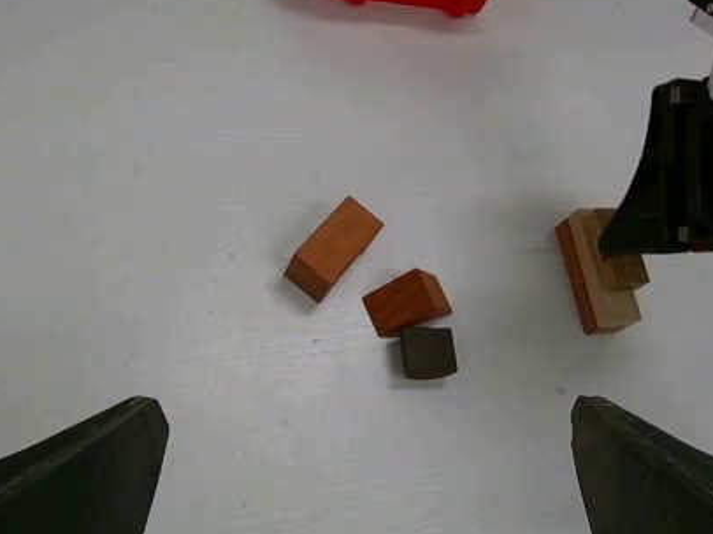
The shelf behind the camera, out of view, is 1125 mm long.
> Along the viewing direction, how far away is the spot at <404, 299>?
Around 435 millimetres.
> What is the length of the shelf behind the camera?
1125 mm
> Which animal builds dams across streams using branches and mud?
The beaver builds dams across streams.
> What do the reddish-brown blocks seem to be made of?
Wood
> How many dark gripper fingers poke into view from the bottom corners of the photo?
There are two gripper fingers.
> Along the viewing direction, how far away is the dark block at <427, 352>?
Around 425 millimetres.
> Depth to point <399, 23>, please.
Around 562 millimetres.
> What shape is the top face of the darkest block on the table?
Roughly square
